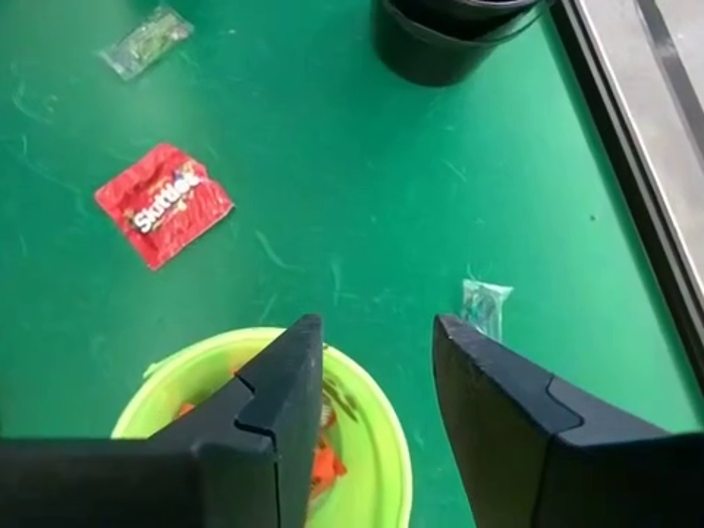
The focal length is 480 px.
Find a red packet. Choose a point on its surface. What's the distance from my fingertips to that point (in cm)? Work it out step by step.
Where the fingertips would meet: pixel (390, 343), depth ≈ 10.9 cm
Red packet: pixel (162, 198), depth ≈ 35.8 cm
Ahead = object depth − fingertip depth = 35.8 − 10.9 = 24.9 cm
Right of the fingertips ≈ -14.7 cm
Down from the fingertips ≈ -6.6 cm
Distance = √(ahead² + right² + down²) = √(24.9² + (-14.7)² + (-6.6)²) = 29.7 cm
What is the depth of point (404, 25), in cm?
35.4
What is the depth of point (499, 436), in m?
0.073
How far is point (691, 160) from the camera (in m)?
1.459
